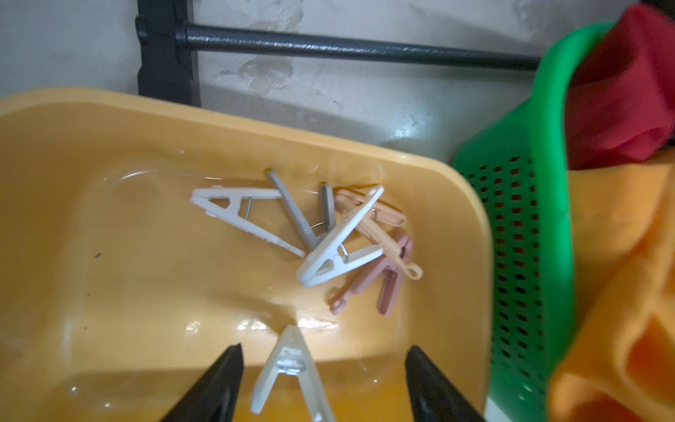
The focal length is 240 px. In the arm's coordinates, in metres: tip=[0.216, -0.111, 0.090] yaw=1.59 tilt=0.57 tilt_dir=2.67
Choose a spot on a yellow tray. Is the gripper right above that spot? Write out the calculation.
Yellow tray: pixel (109, 219)
Where the gripper would land: (298, 288)
Error right in the picture ~ -0.103 m
Error up in the picture ~ 0.045 m
Picture right, in the arm's axes = (cos(yaw), sin(yaw)) = (cos(1.59), sin(1.59)) = (-0.019, 1.000)
Picture up, in the arm's axes = (-sin(yaw), cos(yaw)) = (-1.000, -0.019)
Move = error right * picture right + error up * picture up = -0.103 * (-0.019, 1.000) + 0.045 * (-1.000, -0.019) = (-0.043, -0.104) m
Goal = tip + move = (0.216, -0.111) + (-0.043, -0.104) = (0.173, -0.215) m
Distance to move = sqrt((-0.043)**2 + (-0.104)**2) = 0.113 m
Lined up (within 0.02 m)? 0.113 >= 0.02, so no
